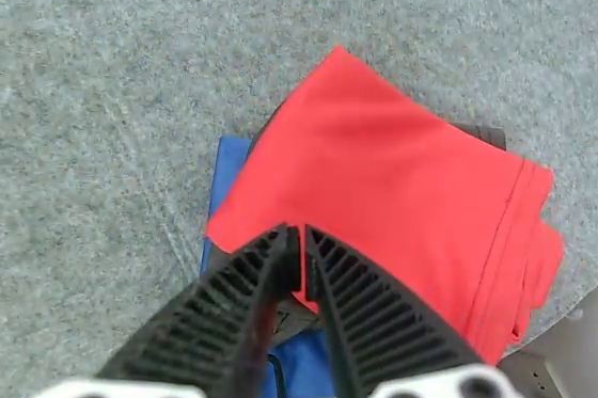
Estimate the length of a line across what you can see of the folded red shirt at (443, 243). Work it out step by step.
Physical size ~ 18.5 cm
Edge pixels: (260, 136), (543, 302)
Apparent size = sqrt((543 - 260)**2 + (302 - 136)**2) = 328 px
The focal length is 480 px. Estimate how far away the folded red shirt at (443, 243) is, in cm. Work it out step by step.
Depth = focal length * physical size / apparent size = 480 * 18.5 / 328 = 27.1 cm
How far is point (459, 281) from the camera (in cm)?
26.3
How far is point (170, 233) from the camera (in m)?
0.297
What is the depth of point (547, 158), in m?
0.374
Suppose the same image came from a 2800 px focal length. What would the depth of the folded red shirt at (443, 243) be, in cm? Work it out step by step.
Depth = focal length * physical size / apparent size = 2800 * 18.5 / 328 = 157.9 cm
